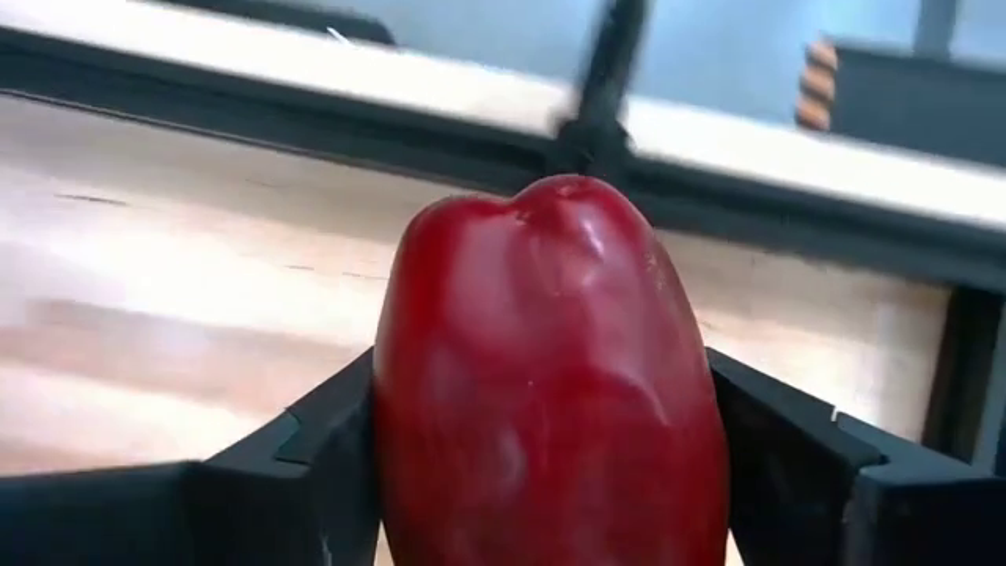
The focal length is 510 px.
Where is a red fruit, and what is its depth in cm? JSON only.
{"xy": [554, 442], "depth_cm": 7.1}
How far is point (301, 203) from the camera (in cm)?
18.6
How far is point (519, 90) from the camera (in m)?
0.181
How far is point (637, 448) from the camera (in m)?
0.072
